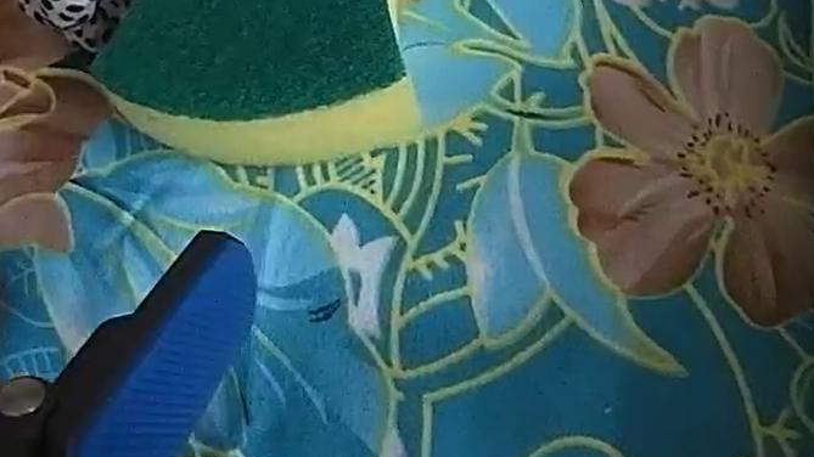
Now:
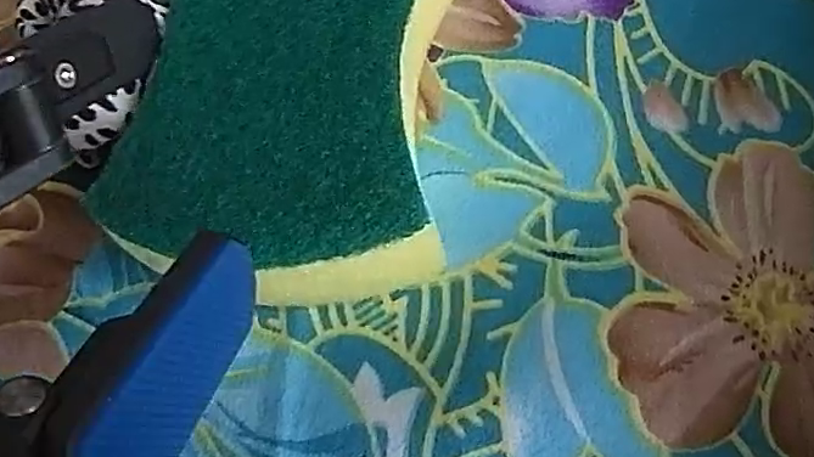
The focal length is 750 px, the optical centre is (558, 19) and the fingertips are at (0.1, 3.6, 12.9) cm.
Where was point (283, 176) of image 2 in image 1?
[275, 35]
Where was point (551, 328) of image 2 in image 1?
[516, 180]
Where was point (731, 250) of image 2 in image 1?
[688, 112]
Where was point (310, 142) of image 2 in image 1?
[299, 6]
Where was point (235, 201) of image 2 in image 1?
[230, 59]
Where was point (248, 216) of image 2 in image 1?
[242, 70]
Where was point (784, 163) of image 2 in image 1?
[740, 37]
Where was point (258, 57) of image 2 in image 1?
out of view
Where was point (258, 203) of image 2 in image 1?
[251, 58]
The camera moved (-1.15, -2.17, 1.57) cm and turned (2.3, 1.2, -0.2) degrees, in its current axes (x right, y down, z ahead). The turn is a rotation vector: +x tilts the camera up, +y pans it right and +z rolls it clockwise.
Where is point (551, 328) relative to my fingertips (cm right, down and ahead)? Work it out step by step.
Match in image 1: (516, 180)
Lens distortion: too large to triangulate
Depth by eye: about 14.5 cm
Right of the camera: about -0.1 cm
Down from the camera: about 6.4 cm
Offset = (right, down, depth) - fingertips = (-0.1, 6.4, 14.5) - (0.1, 3.6, 12.9) = (-0.2, 2.8, 1.6) cm
Between the fingers? no
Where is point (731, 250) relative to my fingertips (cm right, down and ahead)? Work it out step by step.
Match in image 1: (688, 112)
Lens distortion: too large to triangulate
Depth by eye: about 15.5 cm
Right of the camera: about 3.8 cm
Down from the camera: about 5.0 cm
Offset = (right, down, depth) - fingertips = (3.8, 5.0, 15.5) - (0.1, 3.6, 12.9) = (3.7, 1.4, 2.6) cm
Between the fingers? no
